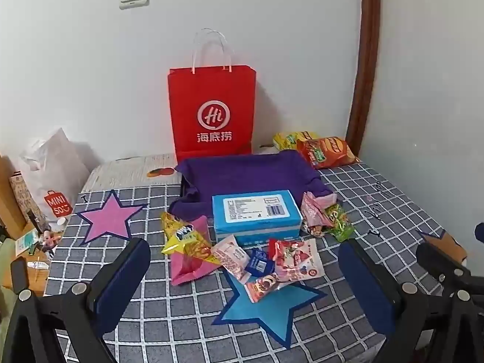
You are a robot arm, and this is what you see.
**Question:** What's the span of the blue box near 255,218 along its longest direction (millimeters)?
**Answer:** 157

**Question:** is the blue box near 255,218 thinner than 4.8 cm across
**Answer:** nope

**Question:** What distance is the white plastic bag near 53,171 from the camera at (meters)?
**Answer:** 0.477

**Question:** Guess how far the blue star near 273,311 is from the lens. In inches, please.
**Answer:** 11.4

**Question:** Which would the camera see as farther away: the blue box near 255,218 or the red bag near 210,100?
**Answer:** red bag

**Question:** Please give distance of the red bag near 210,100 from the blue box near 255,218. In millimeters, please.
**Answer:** 333

